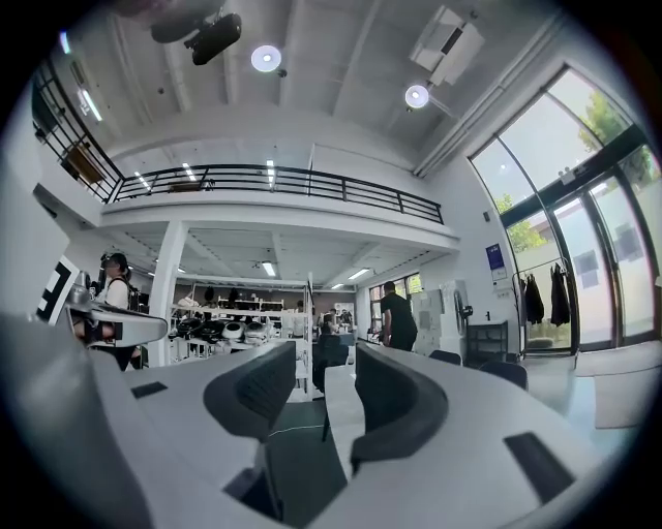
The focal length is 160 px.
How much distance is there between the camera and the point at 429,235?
9.020 feet

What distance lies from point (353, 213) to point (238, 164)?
2313 millimetres

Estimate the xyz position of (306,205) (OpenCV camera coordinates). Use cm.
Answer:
(-30.3, -89.4, 212.4)

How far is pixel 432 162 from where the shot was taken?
3152 mm

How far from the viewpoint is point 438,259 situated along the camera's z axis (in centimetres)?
354.3

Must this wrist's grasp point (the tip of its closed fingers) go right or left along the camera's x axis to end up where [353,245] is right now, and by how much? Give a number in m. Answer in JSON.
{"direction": "right", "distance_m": 0.552}

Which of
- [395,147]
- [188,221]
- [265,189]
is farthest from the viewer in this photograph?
[395,147]

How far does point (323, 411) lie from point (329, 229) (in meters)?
2.368

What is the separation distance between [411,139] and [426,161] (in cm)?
110.5

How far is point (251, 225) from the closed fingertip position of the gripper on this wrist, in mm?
2313

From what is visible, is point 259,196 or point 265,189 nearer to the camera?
point 259,196

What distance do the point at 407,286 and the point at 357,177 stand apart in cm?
378.4

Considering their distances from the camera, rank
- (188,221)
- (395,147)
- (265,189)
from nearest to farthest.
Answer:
(188,221) → (265,189) → (395,147)

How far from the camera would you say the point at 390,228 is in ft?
8.241

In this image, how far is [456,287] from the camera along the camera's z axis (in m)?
2.763

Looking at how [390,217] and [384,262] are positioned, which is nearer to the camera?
[390,217]

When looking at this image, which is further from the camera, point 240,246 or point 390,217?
point 240,246

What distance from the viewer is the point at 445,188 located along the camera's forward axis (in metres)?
3.227

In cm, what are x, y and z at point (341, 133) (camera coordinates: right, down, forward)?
(35.6, -344.0, 327.4)

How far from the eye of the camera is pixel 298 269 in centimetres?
493.4

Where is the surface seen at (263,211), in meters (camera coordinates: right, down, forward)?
(-0.914, -0.799, 2.046)

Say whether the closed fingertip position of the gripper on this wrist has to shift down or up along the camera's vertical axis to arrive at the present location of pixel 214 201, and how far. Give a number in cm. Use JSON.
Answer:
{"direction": "up", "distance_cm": 99.1}

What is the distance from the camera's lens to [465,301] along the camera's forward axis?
2.670 meters

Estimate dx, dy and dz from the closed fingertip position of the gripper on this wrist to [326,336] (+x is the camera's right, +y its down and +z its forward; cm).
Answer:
(-1.4, 83.9, 182.6)

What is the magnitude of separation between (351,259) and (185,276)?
11.739 ft

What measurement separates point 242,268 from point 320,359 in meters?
4.111

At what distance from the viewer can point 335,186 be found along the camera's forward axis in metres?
2.788
